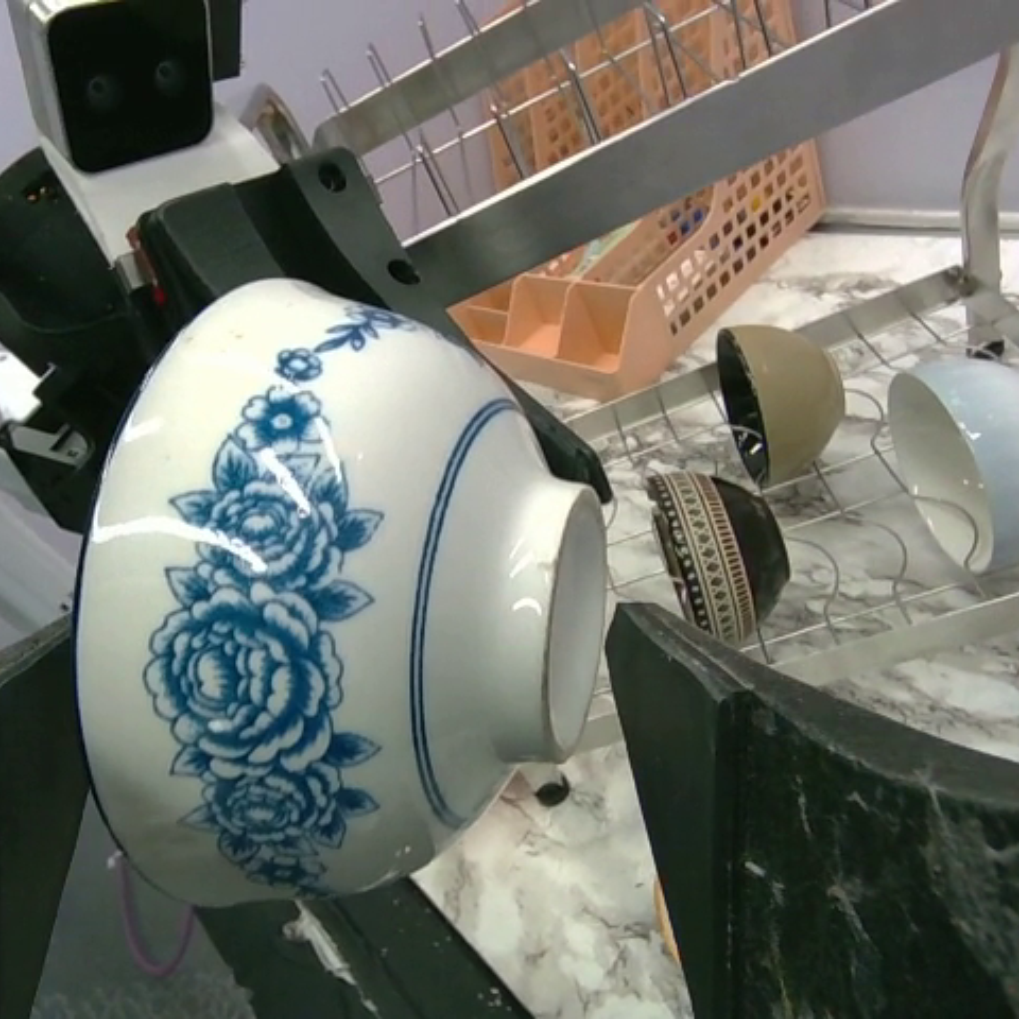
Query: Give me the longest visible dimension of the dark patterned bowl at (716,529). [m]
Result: 0.095
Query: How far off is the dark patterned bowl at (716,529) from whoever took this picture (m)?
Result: 0.457
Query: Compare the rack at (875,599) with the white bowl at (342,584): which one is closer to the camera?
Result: white bowl
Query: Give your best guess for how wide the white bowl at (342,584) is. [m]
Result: 0.084
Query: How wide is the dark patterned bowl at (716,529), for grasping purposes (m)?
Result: 0.067
